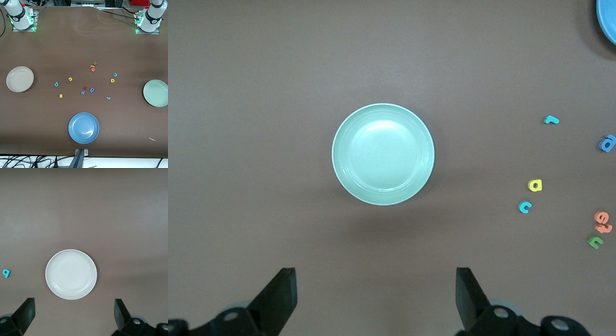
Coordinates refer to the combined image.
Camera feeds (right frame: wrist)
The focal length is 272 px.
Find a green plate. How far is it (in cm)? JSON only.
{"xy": [383, 155], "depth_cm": 54.1}
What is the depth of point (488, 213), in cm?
57.0
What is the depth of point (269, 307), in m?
0.118
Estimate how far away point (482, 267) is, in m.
0.590
